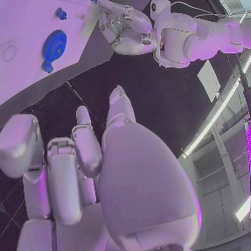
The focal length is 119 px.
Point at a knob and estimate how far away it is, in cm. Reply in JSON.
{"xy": [54, 46], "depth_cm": 19.2}
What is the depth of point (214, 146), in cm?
248.1
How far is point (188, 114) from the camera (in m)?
1.02
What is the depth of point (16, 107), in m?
0.22
